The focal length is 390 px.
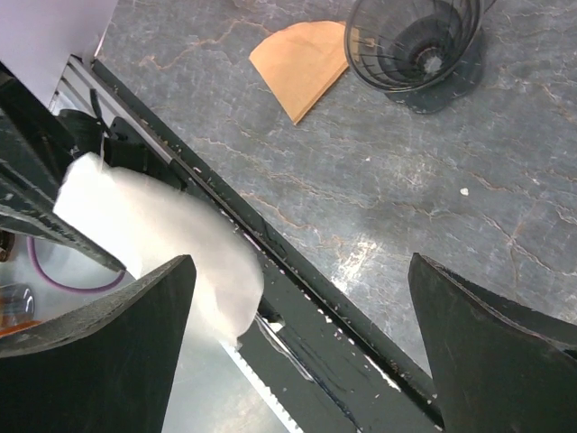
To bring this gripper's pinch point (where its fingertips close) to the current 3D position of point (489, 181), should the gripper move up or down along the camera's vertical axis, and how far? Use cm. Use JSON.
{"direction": "up", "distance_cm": 4.8}

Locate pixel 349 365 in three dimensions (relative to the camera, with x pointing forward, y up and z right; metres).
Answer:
(0.384, -0.149, 0.061)

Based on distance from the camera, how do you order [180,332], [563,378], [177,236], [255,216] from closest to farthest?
[563,378] → [180,332] → [177,236] → [255,216]

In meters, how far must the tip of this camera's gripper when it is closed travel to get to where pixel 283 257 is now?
0.31

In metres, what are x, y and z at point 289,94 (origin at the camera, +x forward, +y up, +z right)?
(0.443, 0.139, 0.002)

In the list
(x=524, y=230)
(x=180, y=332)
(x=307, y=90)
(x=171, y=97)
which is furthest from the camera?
(x=171, y=97)

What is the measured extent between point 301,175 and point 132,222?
282 millimetres

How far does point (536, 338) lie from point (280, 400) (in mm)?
399

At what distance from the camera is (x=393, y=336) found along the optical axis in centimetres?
36.2

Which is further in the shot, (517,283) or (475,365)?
(517,283)

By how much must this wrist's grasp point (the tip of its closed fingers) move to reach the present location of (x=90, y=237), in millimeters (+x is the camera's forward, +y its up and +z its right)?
(19, 9, -89)

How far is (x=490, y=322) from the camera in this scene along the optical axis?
0.270 feet

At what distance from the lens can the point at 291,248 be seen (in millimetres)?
446

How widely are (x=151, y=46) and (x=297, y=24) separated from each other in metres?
0.27

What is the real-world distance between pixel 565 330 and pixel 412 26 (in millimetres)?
329

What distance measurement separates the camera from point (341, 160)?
405mm

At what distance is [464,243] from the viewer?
333 millimetres

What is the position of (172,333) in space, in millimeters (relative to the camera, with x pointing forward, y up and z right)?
(125, -37, -37)

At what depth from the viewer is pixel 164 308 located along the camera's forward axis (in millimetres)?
118

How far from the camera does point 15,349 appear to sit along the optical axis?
0.07 meters

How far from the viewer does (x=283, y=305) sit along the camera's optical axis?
0.43 metres

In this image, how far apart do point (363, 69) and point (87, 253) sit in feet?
0.81

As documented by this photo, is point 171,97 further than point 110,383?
Yes

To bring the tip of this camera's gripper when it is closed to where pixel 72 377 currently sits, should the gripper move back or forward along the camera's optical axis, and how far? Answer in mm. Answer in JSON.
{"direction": "back", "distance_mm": 76}

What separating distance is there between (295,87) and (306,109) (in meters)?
0.03

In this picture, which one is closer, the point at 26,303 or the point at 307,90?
the point at 307,90

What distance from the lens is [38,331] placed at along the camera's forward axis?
0.08 metres
